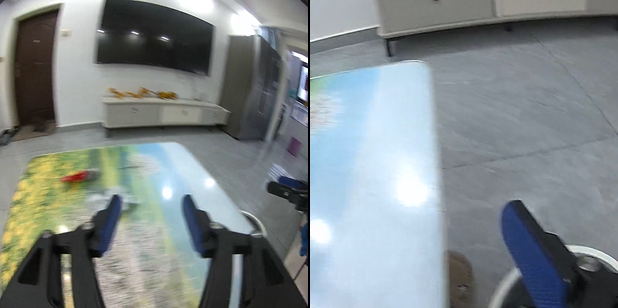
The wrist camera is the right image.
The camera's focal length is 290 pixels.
Distance to pixel (493, 89) exceeds distance to pixel (345, 178) by how much? I need it in cm. Format: JSON
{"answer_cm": 94}

Checking: how far is the landscape-printed table @ (349, 154) from my camera right now? I need it in cm. Format: JSON
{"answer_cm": 34}

What's the camera depth reading for pixel (320, 7)? I need it in cm. Format: JSON
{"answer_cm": 150}

Could you check which is nearer to the camera, pixel (374, 268) or pixel (462, 248)? Format: JSON
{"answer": "pixel (374, 268)"}

